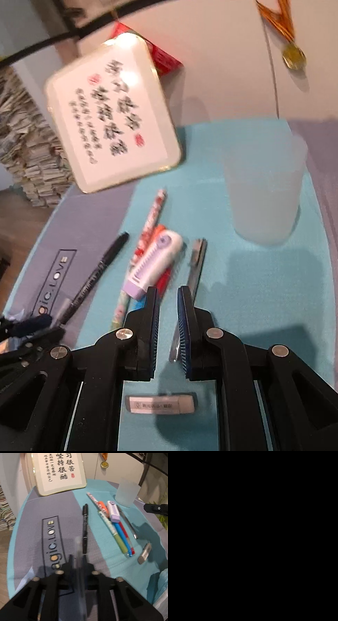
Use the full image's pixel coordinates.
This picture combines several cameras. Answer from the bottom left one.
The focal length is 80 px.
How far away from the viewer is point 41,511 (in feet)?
0.58

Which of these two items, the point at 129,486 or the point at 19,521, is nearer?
the point at 19,521

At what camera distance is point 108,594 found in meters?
0.05

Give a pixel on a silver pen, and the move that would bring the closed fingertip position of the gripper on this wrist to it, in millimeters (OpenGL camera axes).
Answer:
(129, 525), offset (136, 67, -62)

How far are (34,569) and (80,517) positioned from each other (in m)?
0.15

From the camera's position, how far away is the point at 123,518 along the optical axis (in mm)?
206

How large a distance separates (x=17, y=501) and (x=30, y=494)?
1.348 ft

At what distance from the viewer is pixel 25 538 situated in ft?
0.42

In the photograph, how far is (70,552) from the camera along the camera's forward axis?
5.11 inches

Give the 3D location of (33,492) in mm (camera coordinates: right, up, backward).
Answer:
(-200, 180, -235)

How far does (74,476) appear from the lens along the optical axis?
0.23m

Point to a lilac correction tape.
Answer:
(114,512)

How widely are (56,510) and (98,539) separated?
12.6 centimetres

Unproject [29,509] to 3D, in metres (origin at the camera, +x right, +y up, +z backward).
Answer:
(-0.153, 0.079, -0.178)

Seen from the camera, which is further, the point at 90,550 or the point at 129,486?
the point at 129,486

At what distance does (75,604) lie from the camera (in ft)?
0.27

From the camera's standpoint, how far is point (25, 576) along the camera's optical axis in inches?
3.59

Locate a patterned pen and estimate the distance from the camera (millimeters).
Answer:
(94, 500), 212 millimeters

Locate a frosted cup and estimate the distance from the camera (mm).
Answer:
[127, 493], 204 mm

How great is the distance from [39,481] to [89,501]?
185 millimetres

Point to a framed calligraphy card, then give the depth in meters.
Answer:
[59, 472], 0.198 meters

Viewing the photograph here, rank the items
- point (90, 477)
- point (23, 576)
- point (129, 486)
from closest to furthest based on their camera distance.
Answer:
1. point (23, 576)
2. point (129, 486)
3. point (90, 477)

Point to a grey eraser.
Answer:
(144, 553)
